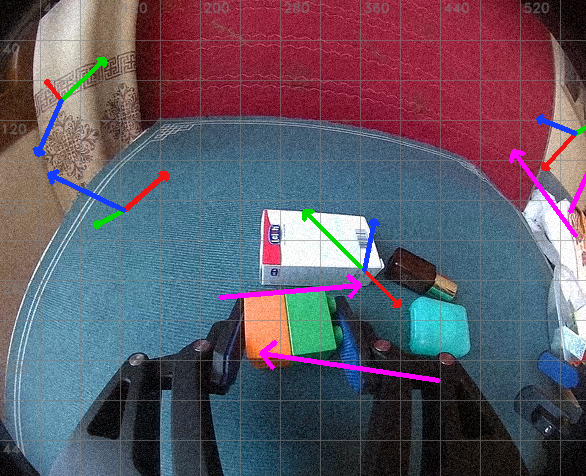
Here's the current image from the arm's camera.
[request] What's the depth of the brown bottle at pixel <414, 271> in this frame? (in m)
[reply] 0.138 meters.
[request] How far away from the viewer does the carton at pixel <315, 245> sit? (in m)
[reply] 0.133 meters.
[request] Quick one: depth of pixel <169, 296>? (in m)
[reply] 0.126 meters.
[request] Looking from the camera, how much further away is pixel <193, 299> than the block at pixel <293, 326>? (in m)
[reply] 0.037 meters.
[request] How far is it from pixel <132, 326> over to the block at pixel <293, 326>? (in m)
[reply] 0.102 meters.
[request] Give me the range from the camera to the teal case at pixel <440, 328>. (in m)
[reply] 0.111 meters.
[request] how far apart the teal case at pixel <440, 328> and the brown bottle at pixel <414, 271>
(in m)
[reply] 0.044 meters.
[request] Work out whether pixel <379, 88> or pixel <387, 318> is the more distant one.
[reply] Pixel <379, 88>.
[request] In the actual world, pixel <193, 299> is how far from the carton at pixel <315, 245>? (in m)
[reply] 0.082 meters.
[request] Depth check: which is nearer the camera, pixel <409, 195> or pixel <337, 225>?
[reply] Pixel <337, 225>.
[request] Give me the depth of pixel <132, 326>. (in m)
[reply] 0.108 meters.
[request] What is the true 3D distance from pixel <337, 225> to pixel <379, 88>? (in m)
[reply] 0.464 meters.
